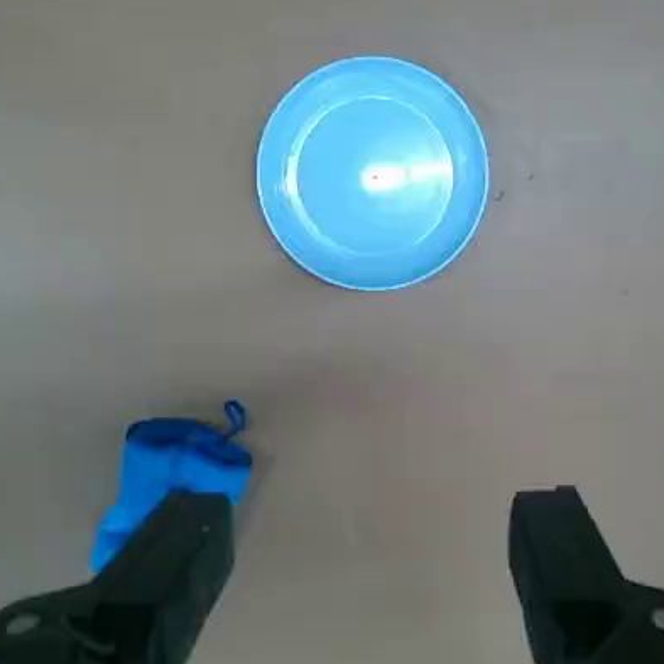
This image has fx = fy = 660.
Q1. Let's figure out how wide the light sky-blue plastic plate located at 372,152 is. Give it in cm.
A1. ~19.8 cm

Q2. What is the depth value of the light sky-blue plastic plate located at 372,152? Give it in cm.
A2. ~57.6 cm

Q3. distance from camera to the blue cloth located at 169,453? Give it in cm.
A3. ~56.1 cm

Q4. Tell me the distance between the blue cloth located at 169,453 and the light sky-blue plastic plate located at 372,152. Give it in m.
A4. ~0.315 m

